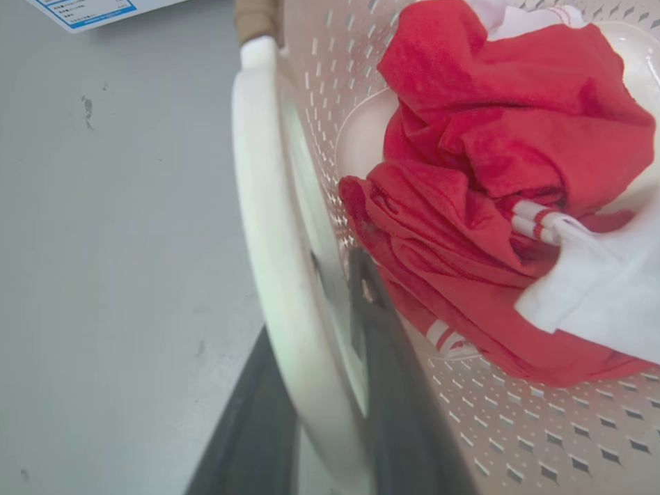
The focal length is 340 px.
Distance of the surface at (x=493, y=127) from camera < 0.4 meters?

yep

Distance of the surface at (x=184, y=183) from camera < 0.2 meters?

nope

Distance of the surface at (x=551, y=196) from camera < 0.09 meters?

nope

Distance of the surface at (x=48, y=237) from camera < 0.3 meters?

nope

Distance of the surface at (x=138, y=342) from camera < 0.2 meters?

nope

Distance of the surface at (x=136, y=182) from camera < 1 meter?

yep

